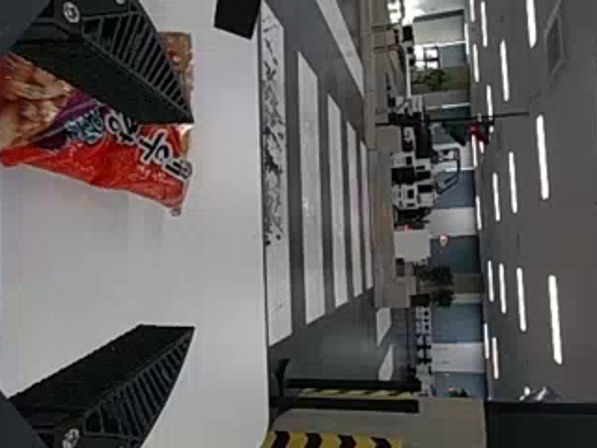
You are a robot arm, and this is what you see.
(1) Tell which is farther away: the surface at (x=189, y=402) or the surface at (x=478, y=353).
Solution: surface at (x=478, y=353)
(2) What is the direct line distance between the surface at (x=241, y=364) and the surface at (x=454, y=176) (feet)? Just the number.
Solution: 43.0
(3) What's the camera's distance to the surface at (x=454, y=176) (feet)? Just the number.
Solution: 41.2
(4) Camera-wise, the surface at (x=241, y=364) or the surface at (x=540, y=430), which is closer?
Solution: surface at (x=241, y=364)
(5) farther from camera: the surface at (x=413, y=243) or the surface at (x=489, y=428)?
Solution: surface at (x=413, y=243)
